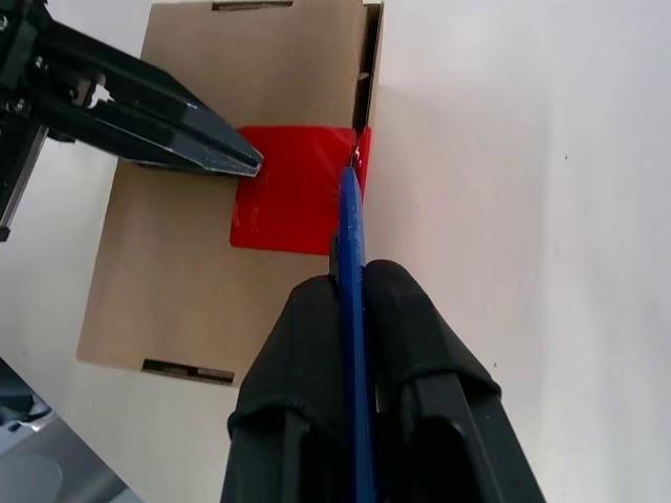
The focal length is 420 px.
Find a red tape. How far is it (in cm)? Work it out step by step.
Pixel: (296, 190)
Edge pixels: (294, 251), (306, 125)
Size in the image = √((306 - 294)² + (251 - 125)²) = 127 px
Physical size ≈ 4.1 cm
Depth = focal length · physical size / size in the image = 420 · 4.1 / 127 = 13.6 cm
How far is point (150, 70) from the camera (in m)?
0.125
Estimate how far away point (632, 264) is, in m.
0.173
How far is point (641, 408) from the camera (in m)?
0.163
